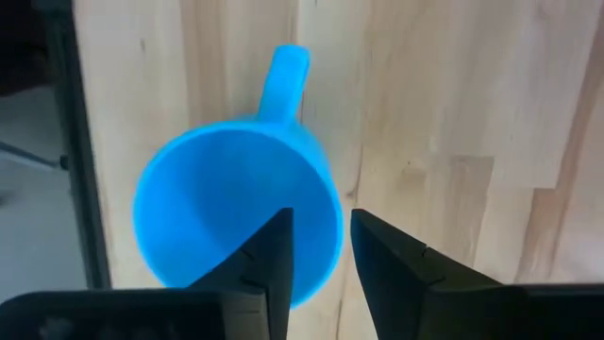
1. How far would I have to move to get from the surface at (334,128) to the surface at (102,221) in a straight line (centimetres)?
18.4 cm
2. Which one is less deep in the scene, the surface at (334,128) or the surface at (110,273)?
The surface at (334,128)
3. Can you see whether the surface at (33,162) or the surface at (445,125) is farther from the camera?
The surface at (33,162)
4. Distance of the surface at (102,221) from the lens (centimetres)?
22.6 cm
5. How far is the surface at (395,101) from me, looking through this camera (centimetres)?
19.7 cm
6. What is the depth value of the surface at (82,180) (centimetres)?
21.8 cm
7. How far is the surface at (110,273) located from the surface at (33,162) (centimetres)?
105.6 cm
